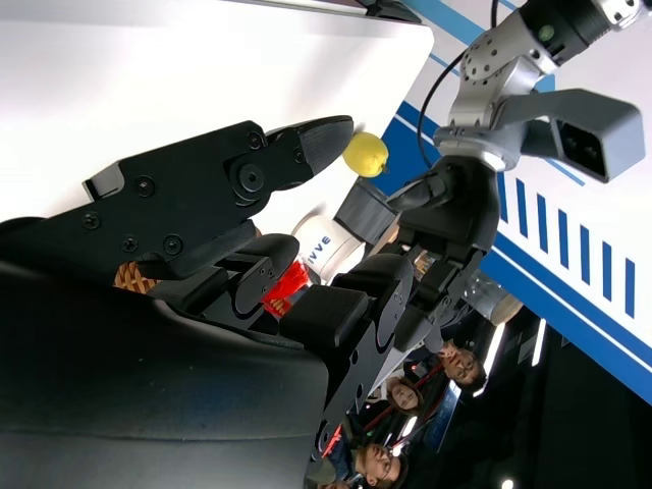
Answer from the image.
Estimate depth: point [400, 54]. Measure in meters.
0.525 meters
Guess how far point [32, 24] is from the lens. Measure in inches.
6.4 inches
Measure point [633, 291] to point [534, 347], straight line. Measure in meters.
3.724 meters
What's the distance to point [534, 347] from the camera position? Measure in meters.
4.331 meters
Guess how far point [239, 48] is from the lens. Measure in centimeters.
27.3 centimeters
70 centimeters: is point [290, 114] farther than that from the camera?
no
